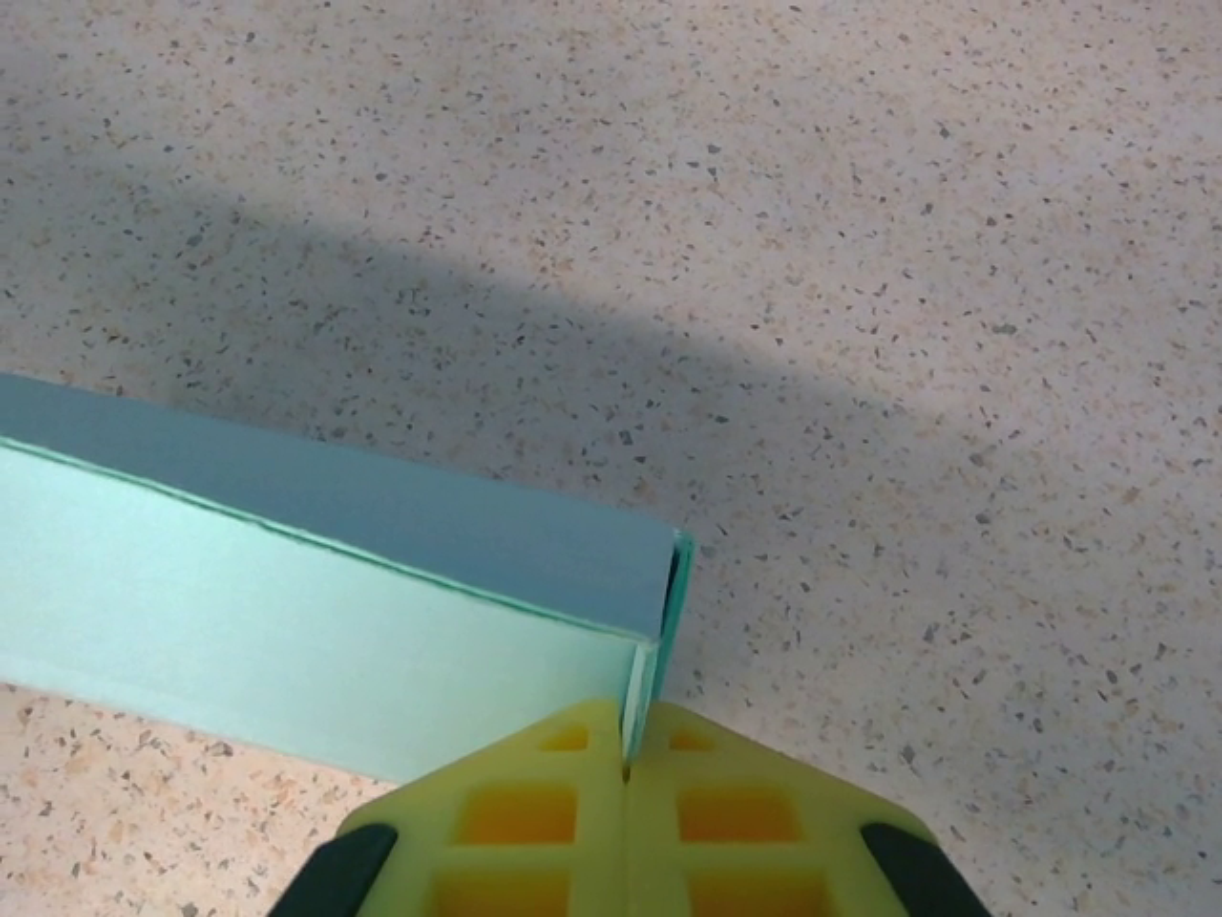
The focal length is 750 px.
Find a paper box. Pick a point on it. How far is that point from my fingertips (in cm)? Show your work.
Where the fingertips would meet: pixel (624, 744), depth ≈ 9.3 cm
Paper box: pixel (354, 610), depth ≈ 9.1 cm
Forward = object depth - fingertip depth = 9.1 - 9.3 = -0.2 cm
Right of the fingertips ≈ -3.3 cm
Down from the fingertips ≈ -1.7 cm
Distance = sqrt(forward^2 + right^2 + down^2) = sqrt((-0.2)^2 + (-3.3)^2 + (-1.7)^2) = 3.7 cm
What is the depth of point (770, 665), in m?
0.197
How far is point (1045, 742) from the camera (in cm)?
19.0
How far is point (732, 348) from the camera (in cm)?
22.5
